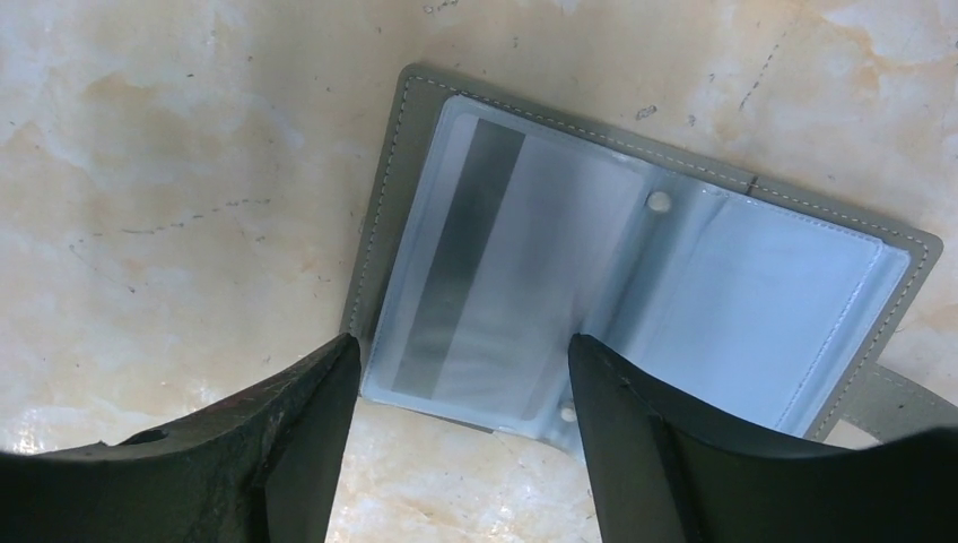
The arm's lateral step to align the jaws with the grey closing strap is 14 centimetres to the right.
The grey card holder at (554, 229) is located 4 centimetres from the end effector's fingertips.
